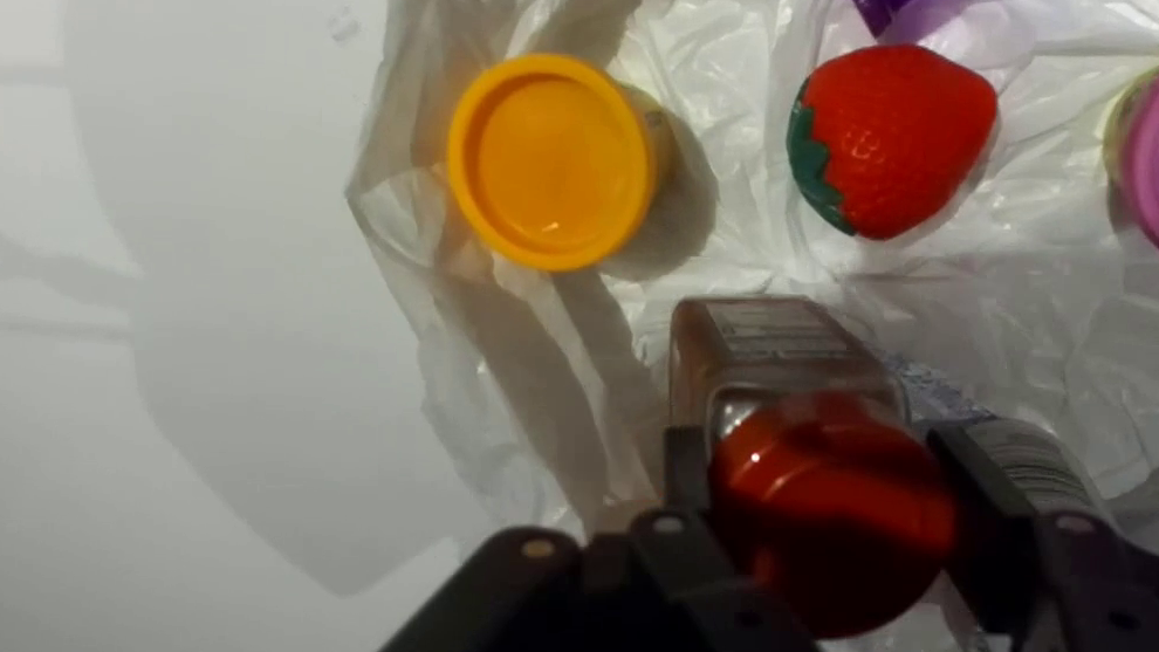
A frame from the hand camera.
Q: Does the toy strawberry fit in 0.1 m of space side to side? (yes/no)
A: Yes
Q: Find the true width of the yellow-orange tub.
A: Around 0.052 m across.
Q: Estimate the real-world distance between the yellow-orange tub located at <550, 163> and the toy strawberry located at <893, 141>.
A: It's about 0.081 m.
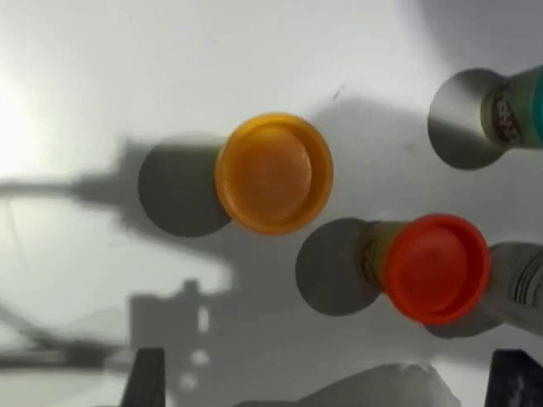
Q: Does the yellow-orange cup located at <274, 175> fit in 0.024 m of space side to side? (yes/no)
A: No
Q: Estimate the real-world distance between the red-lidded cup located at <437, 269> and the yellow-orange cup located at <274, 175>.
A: It's about 0.091 m.
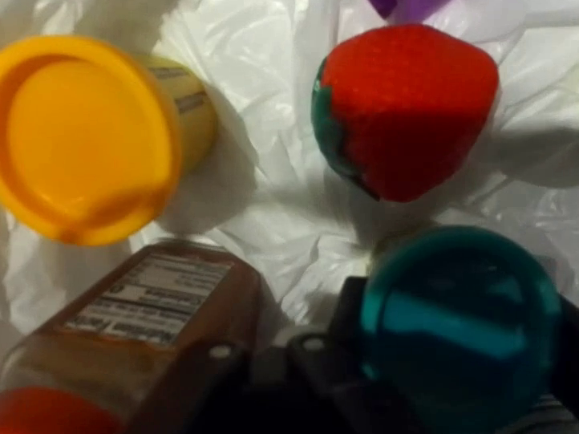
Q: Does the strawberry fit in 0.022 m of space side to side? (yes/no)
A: No
